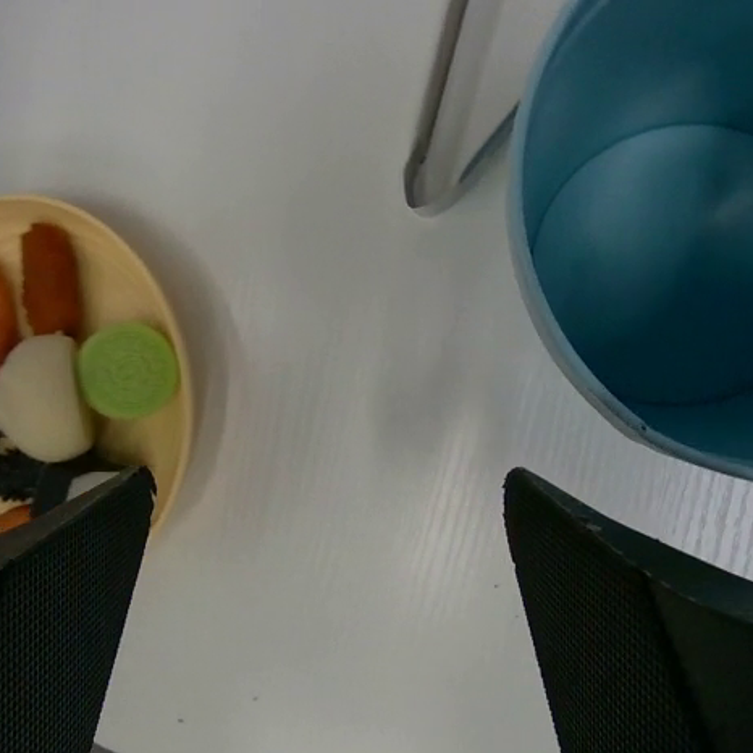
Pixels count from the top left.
Input: left/right distance from the fingertips to the lunch box at pixel [687, 267]
Output: 13.6 cm to the right
Input: how far in front of the tool tip is the lunch box at pixel [687, 267], along the approach
Output: 10.8 cm
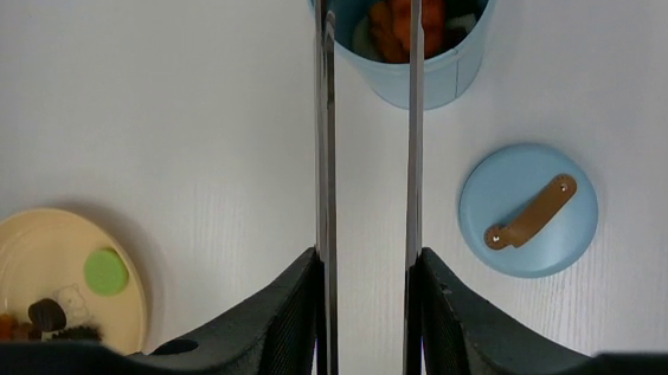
Input: left/right distance from the fingertips to the lid at pixel [557, 245]
Output: 14.5 cm to the right
Input: how far in front of the tool tip is the lid at pixel [557, 245], along the approach
Output: 12.0 cm
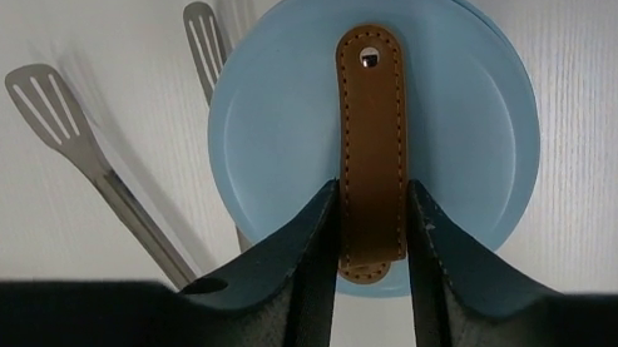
Input: left/right distance from the fingertips to the gray slotted spatula at pixel [95, 164]
Output: 19.9 cm to the left
Input: how far in front of the tool tip is the gray slotted spatula at pixel [95, 164], along the approach
Output: 11.6 cm
